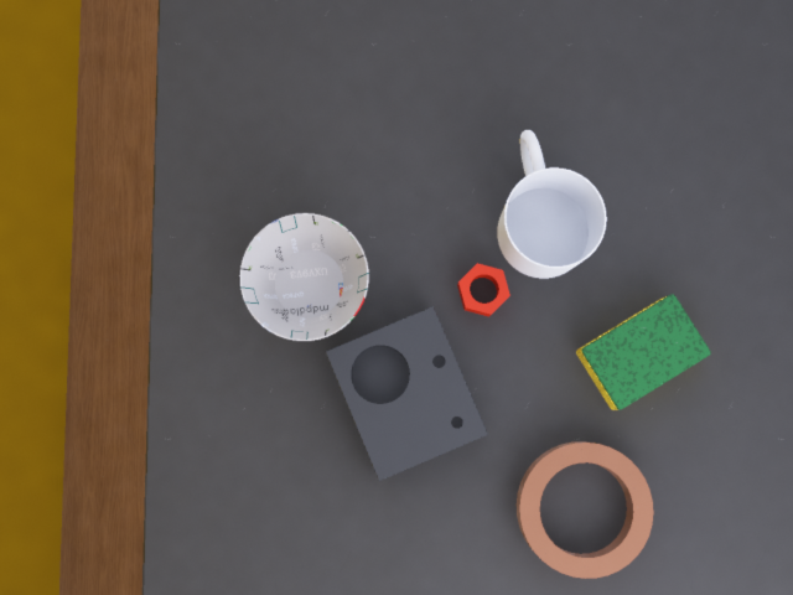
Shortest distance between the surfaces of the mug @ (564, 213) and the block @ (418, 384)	8cm
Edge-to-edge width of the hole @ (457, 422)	1cm
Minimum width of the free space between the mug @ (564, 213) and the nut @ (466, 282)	1cm
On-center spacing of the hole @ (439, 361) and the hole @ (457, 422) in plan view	5cm
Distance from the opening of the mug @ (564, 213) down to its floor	6cm
